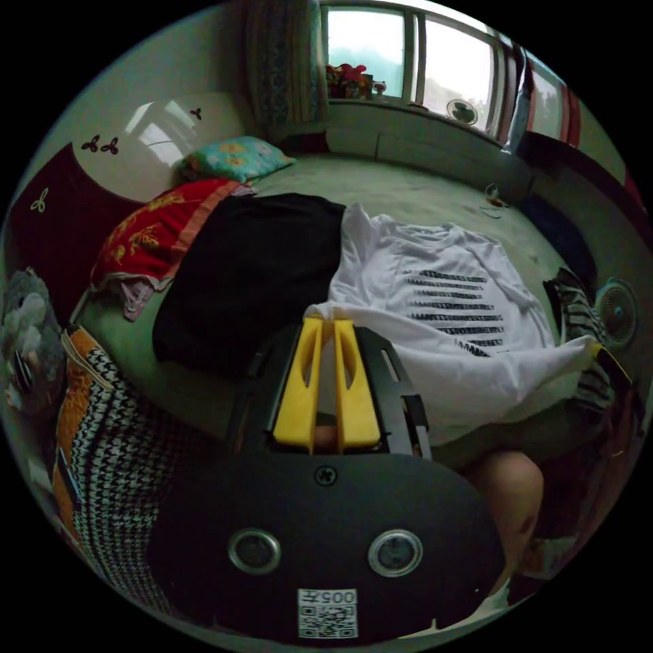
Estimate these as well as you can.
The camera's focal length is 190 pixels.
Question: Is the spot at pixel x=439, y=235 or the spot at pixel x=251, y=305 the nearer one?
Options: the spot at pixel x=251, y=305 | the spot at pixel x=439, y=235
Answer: the spot at pixel x=251, y=305

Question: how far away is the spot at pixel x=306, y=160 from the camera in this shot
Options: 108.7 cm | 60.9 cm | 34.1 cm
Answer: 108.7 cm

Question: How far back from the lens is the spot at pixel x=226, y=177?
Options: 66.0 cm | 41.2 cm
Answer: 66.0 cm

